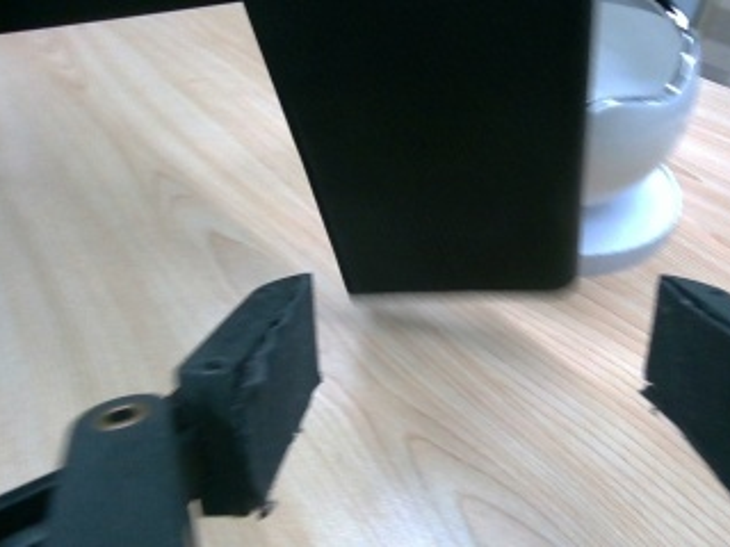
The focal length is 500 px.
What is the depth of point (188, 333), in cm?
20.9
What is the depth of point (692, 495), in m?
0.177
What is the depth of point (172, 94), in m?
0.366
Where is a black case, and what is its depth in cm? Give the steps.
Position in the image: (432, 85)
Endpoints: (299, 147), (580, 147)
Span in the image = 580 - 299 = 281 px
Actual span ≈ 9.4 cm
Depth = focal length · actual span / span in the image = 500 · 9.4 / 281 = 16.7 cm
